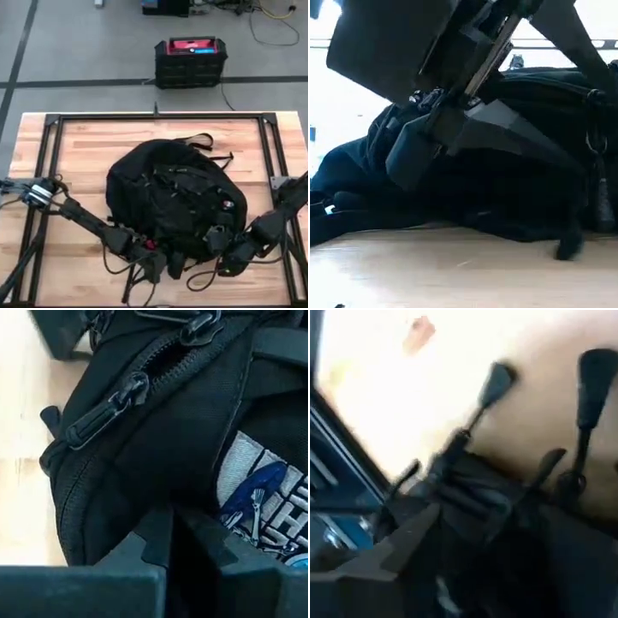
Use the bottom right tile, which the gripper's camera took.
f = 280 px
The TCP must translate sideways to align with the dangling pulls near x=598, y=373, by 4 cm right.
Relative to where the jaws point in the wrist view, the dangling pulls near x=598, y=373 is 5 cm up.
